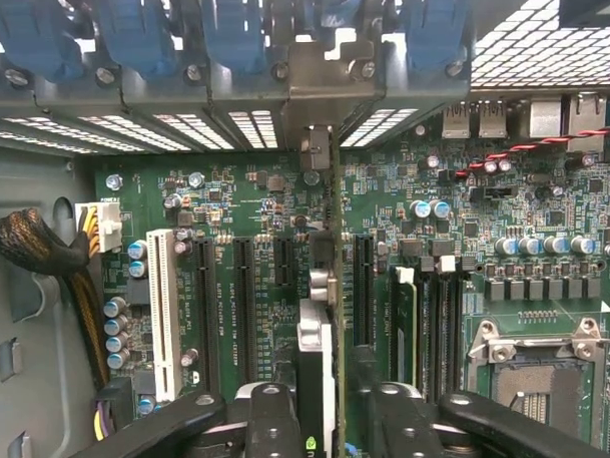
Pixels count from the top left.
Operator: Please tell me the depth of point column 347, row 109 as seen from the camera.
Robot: 4.2 in
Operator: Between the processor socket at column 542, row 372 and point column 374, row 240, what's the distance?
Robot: 4.6 in
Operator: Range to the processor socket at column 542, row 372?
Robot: 8.4 in
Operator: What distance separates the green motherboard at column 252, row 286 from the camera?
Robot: 8.1 in
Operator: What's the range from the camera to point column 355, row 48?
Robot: 3.6 in
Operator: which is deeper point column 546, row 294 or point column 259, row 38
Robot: Point column 546, row 294
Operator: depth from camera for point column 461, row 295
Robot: 8.1 in
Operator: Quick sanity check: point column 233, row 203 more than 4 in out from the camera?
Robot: Yes
